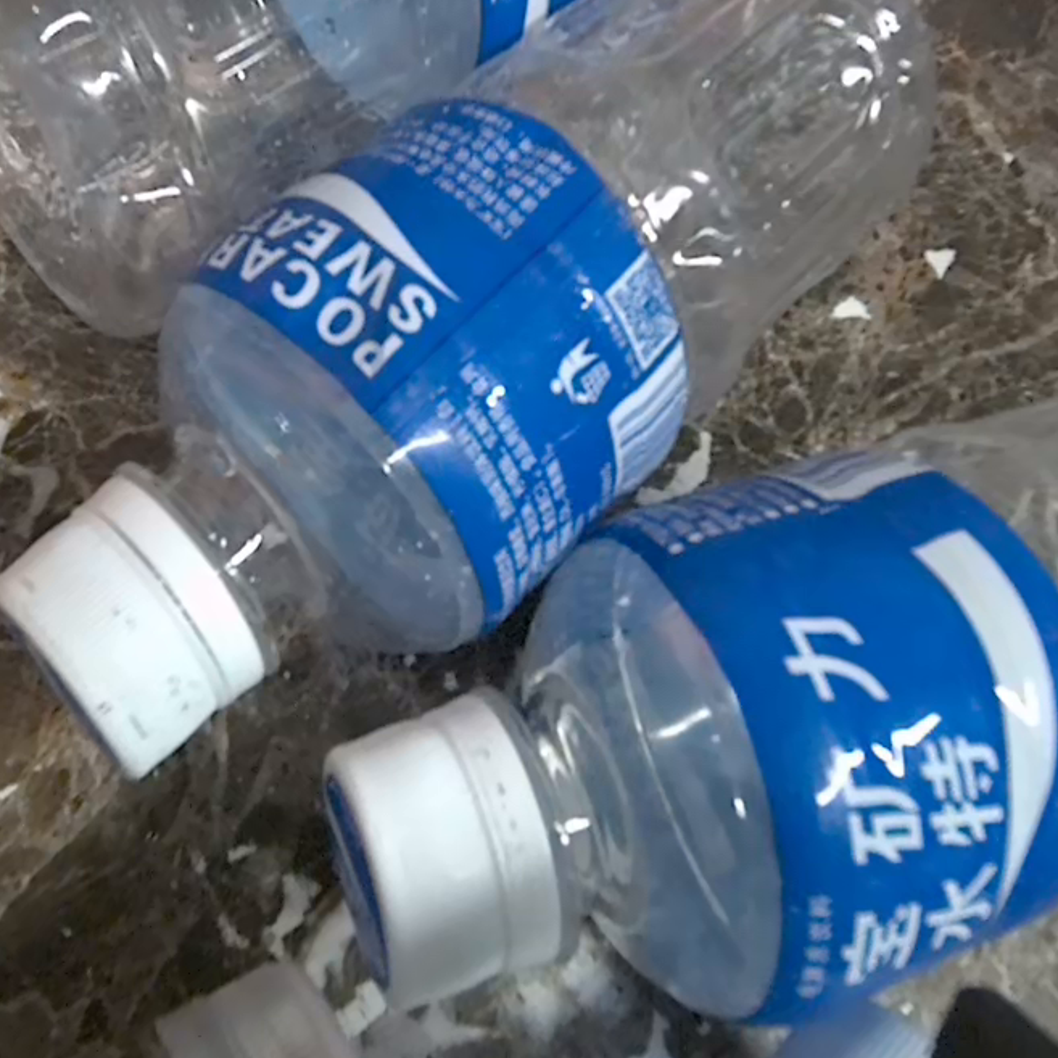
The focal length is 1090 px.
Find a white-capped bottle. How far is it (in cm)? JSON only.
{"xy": [450, 338], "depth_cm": 13.1}
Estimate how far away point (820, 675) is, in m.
0.121
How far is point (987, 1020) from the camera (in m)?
0.088
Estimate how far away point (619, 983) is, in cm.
16.5
